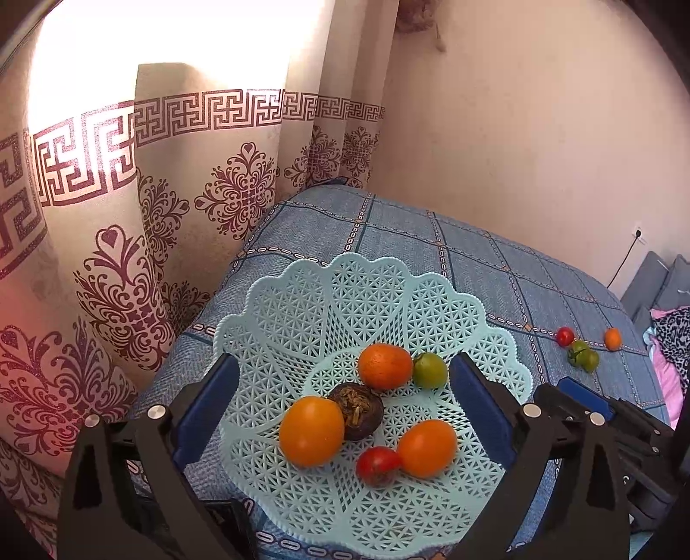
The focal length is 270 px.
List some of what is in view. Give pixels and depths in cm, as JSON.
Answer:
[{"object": "curtain", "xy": [130, 241], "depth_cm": 12.3}]

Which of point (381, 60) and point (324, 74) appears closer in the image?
point (324, 74)

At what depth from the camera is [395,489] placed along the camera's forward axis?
125 millimetres

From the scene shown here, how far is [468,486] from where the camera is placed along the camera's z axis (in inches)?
4.39

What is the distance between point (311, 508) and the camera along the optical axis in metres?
0.096

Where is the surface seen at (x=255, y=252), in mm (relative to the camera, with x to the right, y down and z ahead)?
(-99, -35, 296)

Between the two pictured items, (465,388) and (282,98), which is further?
(282,98)

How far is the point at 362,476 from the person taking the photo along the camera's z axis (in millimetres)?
125

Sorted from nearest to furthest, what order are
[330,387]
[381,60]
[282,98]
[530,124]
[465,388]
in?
1. [465,388]
2. [330,387]
3. [282,98]
4. [381,60]
5. [530,124]

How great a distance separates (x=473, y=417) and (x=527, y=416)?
0.026 meters

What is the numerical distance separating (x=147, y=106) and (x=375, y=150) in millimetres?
986

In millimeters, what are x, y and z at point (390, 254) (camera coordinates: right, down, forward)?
(60, -36, 328)

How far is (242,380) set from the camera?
0.145 metres

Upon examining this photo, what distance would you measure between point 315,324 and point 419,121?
1.016m

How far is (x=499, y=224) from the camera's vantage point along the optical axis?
3.363 feet

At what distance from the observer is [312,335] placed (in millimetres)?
206

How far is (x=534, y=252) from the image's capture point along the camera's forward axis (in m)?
0.479

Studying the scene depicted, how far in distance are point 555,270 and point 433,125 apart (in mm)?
759
